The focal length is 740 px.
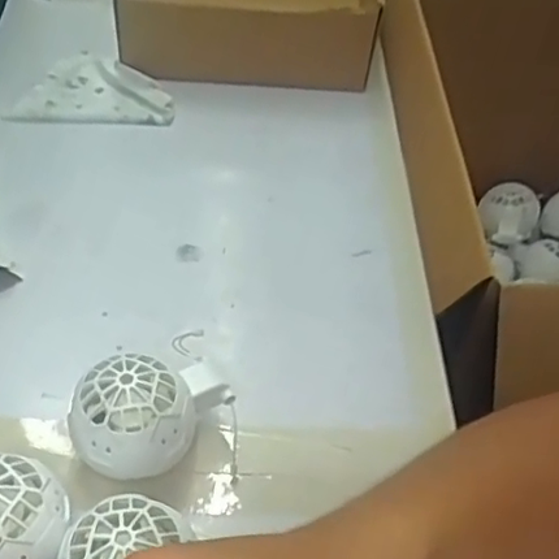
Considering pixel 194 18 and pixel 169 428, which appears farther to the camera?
pixel 194 18

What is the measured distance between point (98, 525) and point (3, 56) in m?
0.461

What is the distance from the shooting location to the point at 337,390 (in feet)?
1.381

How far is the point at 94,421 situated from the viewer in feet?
1.103

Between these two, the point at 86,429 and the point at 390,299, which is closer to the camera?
the point at 86,429

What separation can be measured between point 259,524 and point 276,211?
232 millimetres

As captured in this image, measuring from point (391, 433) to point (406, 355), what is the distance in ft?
0.188

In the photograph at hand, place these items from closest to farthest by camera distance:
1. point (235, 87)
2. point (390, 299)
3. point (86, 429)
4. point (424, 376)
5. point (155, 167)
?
point (86, 429) < point (424, 376) < point (390, 299) < point (155, 167) < point (235, 87)

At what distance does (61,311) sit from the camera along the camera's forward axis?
44.5 cm

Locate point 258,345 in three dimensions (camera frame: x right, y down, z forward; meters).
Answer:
(-0.013, 0.039, 0.440)

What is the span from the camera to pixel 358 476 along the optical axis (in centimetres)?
37.9

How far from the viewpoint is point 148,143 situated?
55.8 centimetres

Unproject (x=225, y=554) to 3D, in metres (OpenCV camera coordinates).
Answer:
(-0.015, 0.077, 0.198)

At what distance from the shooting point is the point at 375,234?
50.3 cm

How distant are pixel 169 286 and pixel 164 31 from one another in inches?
9.23

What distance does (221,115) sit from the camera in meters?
0.582

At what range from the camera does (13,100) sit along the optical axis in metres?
0.589

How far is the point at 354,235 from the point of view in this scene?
0.499 m

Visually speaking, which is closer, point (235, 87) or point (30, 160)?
point (30, 160)

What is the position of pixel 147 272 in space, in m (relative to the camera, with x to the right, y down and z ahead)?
(-0.085, -0.004, 0.471)

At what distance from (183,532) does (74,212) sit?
0.264 m

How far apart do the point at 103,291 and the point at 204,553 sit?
282mm

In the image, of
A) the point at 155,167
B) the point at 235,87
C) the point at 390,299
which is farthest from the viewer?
the point at 235,87
